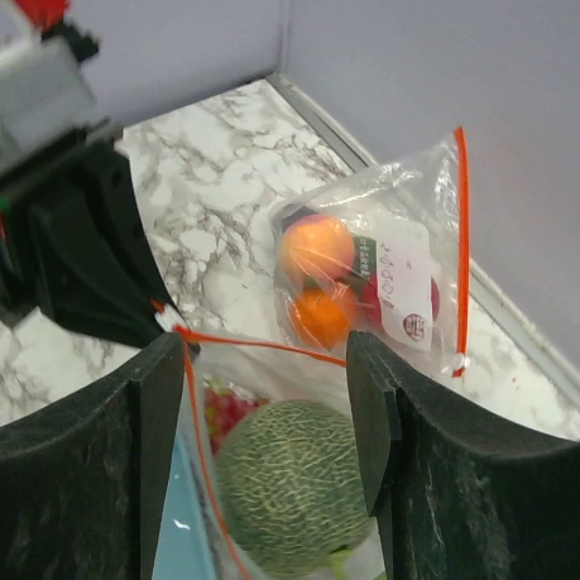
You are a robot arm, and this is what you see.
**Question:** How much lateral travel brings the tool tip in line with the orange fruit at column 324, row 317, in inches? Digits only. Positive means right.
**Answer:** +1.9

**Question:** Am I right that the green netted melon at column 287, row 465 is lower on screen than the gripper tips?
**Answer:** yes

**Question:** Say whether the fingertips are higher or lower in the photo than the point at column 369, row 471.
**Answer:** higher

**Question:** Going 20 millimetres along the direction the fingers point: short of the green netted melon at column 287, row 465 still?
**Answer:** yes

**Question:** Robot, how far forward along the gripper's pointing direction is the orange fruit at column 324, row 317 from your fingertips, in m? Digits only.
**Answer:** 0.212

